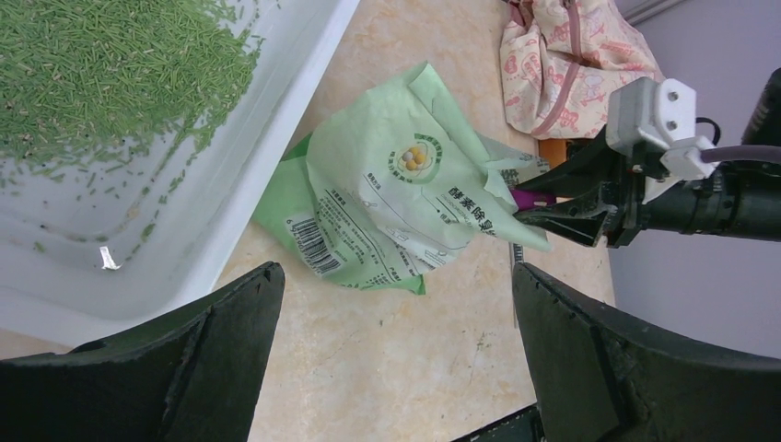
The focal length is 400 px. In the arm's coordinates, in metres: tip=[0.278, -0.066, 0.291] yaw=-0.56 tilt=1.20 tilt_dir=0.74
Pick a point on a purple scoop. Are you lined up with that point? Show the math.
Purple scoop: pixel (530, 200)
Where the gripper would land, going straight down: (228, 300)
Gap right in the image ~ 0.227 m
Gap up in the image ~ 0.095 m
Image right, in the arm's axes = (cos(yaw), sin(yaw)) = (cos(-0.56), sin(-0.56)) = (0.847, -0.531)
Image up, in the arm's axes = (-sin(yaw), cos(yaw)) = (0.531, 0.847)
Move = gap right * image right + gap up * image up = 0.227 * (0.847, -0.531) + 0.095 * (0.531, 0.847) = (0.243, -0.040) m
Goal = tip + move = (0.278, -0.066) + (0.243, -0.040) = (0.521, -0.106) m
Length of the move = sqrt(0.243**2 + (-0.040)**2) = 0.246 m
Lined up (within 0.02 m)? 0.246 >= 0.02, so no
